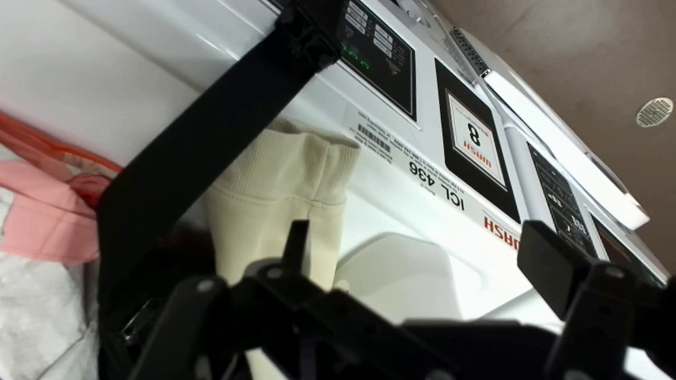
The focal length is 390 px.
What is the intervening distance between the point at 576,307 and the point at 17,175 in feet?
0.804

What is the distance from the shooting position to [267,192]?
253mm

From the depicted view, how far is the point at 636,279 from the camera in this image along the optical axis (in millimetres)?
114

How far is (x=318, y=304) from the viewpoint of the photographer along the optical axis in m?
0.093

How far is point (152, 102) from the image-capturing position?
265 millimetres

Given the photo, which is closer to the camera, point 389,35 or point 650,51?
point 389,35

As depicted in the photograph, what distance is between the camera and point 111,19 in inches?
9.04

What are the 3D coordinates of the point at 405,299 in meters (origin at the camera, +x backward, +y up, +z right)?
(-0.312, -0.088, 0.052)

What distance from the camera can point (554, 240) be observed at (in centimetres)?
13.8

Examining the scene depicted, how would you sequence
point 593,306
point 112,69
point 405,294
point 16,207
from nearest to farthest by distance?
1. point 593,306
2. point 16,207
3. point 112,69
4. point 405,294

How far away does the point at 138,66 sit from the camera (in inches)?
9.76

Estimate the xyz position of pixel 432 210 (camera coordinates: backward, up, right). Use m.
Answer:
(-0.316, -0.017, 0.075)

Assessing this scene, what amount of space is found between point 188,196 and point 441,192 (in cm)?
19.8

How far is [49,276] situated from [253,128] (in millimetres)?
134

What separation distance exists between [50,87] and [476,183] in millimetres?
346

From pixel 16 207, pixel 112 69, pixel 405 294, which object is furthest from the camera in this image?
pixel 405 294

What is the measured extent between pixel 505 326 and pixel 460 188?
25.8 cm

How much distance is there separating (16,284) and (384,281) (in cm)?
23.7

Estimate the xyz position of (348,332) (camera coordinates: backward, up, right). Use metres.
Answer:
(-0.084, -0.031, 0.002)

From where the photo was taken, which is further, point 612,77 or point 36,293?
point 612,77

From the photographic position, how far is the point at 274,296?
10.5cm

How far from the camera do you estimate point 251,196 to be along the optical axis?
0.825ft

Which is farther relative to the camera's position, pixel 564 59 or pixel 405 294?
pixel 564 59
